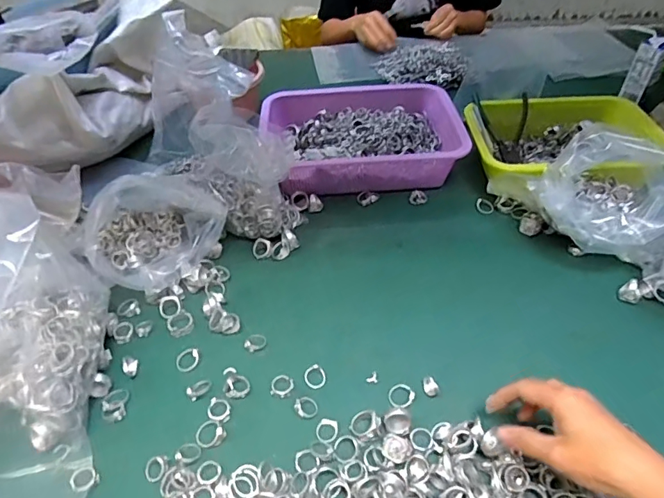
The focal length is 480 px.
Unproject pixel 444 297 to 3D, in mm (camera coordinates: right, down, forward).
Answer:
(138, 59, 586)

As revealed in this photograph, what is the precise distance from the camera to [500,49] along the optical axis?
44.22 inches

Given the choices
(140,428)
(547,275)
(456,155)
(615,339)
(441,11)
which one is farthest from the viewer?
(441,11)

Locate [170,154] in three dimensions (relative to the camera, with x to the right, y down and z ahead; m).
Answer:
(-0.261, -0.153, 0.772)

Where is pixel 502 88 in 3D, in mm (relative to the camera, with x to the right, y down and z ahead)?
(282, -265, 789)

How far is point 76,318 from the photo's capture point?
0.500 meters

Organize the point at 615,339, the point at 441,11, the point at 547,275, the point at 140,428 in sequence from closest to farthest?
the point at 140,428 → the point at 615,339 → the point at 547,275 → the point at 441,11

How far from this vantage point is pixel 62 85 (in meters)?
0.708

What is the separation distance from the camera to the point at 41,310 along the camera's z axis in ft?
1.608

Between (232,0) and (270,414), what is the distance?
1.934 metres

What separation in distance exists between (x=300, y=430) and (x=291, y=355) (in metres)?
0.086

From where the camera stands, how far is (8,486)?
425 millimetres

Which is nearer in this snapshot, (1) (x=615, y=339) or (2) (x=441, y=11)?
(1) (x=615, y=339)

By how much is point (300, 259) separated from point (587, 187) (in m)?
0.386

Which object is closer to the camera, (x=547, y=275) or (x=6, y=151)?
(x=547, y=275)

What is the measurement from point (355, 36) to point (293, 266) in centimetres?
80.5

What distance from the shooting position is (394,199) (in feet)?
2.333

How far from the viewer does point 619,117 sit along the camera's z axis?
0.756 meters

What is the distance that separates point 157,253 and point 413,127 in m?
0.439

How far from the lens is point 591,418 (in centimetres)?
34.5

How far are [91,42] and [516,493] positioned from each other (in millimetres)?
823

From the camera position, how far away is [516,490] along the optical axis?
0.399 meters

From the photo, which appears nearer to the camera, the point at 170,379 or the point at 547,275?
the point at 170,379
